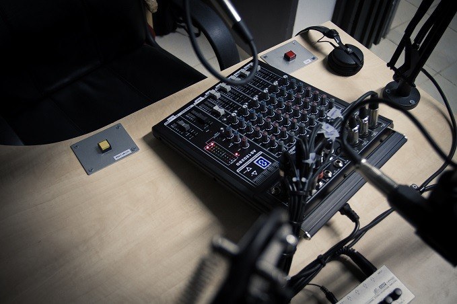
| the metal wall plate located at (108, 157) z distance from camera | 1300 mm. |
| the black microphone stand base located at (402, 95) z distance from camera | 1367 mm. |
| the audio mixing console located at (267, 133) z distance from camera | 1261 mm. |
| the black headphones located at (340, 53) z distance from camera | 1425 mm. |
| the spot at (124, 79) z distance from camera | 1668 mm. |
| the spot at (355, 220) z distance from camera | 1188 mm. |
